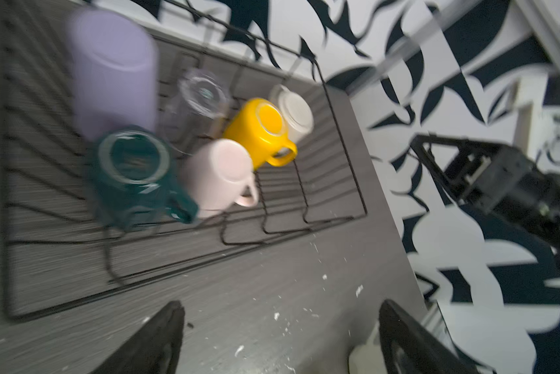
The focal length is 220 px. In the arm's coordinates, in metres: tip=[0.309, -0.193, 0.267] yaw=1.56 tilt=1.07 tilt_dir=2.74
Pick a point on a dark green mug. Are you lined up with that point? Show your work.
Dark green mug: pixel (134, 187)
Spot straight below the gripper: (163, 313)
Offset right in the image ≈ -0.066 m
Offset up in the image ≈ 0.088 m
Image right, in the arm's axes = (cos(yaw), sin(yaw)) = (cos(1.56), sin(1.56)) = (0.011, 1.000)
Image up, in the arm's axes = (-sin(yaw), cos(yaw)) = (-1.000, 0.011)
Move = offset right * image right + offset up * image up = -0.066 * (0.011, 1.000) + 0.088 * (-1.000, 0.011) = (-0.089, -0.065) m
New position = tip + move = (0.309, -0.193) + (-0.089, -0.065) = (0.220, -0.258) m
Distance to move = sqrt((-0.089)^2 + (-0.065)^2) = 0.110 m
Lined up (within 0.02 m)? 0.110 >= 0.02, so no
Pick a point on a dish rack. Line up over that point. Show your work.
Dish rack: pixel (71, 262)
Spot straight below the gripper: (163, 313)
Offset right in the image ≈ -0.106 m
Offset up in the image ≈ 0.048 m
Image right, in the arm's axes = (cos(yaw), sin(yaw)) = (cos(1.56), sin(1.56)) = (0.011, 1.000)
Image up, in the arm's axes = (-sin(yaw), cos(yaw)) = (-1.000, 0.011)
Move = offset right * image right + offset up * image up = -0.106 * (0.011, 1.000) + 0.048 * (-1.000, 0.011) = (-0.049, -0.105) m
New position = tip + move = (0.309, -0.193) + (-0.049, -0.105) = (0.260, -0.298) m
Distance to move = sqrt((-0.049)^2 + (-0.105)^2) = 0.116 m
Lined up before moving (within 0.02 m)? 0.116 >= 0.02, so no
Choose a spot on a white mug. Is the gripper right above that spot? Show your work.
White mug: pixel (215, 176)
Spot straight below the gripper: (163, 313)
Offset right in the image ≈ 0.002 m
Offset up in the image ≈ 0.125 m
Image right, in the arm's axes = (cos(yaw), sin(yaw)) = (cos(1.56), sin(1.56)) = (0.011, 1.000)
Image up, in the arm's axes = (-sin(yaw), cos(yaw)) = (-1.000, 0.011)
Move = offset right * image right + offset up * image up = 0.002 * (0.011, 1.000) + 0.125 * (-1.000, 0.011) = (-0.125, 0.003) m
New position = tip + move = (0.309, -0.193) + (-0.125, 0.003) = (0.184, -0.190) m
Distance to move = sqrt((-0.125)^2 + 0.003^2) = 0.125 m
Lined up (within 0.02 m)? 0.125 >= 0.02, so no
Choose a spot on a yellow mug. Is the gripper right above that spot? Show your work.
Yellow mug: pixel (257, 129)
Spot straight below the gripper: (163, 313)
Offset right in the image ≈ 0.051 m
Offset up in the image ≈ 0.213 m
Image right, in the arm's axes = (cos(yaw), sin(yaw)) = (cos(1.56), sin(1.56)) = (0.011, 1.000)
Image up, in the arm's axes = (-sin(yaw), cos(yaw)) = (-1.000, 0.011)
Move = offset right * image right + offset up * image up = 0.051 * (0.011, 1.000) + 0.213 * (-1.000, 0.011) = (-0.212, 0.053) m
New position = tip + move = (0.309, -0.193) + (-0.212, 0.053) = (0.097, -0.140) m
Distance to move = sqrt((-0.212)^2 + 0.053^2) = 0.219 m
Lined up (within 0.02 m)? 0.219 >= 0.02, so no
